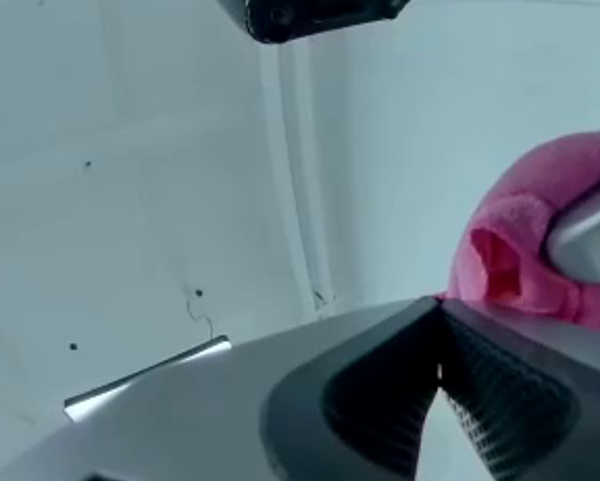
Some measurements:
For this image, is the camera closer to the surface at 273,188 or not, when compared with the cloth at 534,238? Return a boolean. False
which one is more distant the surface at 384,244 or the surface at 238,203 The surface at 238,203
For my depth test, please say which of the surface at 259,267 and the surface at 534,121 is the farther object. The surface at 259,267
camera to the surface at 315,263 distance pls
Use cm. 225 cm
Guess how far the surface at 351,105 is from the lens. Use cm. 169 cm
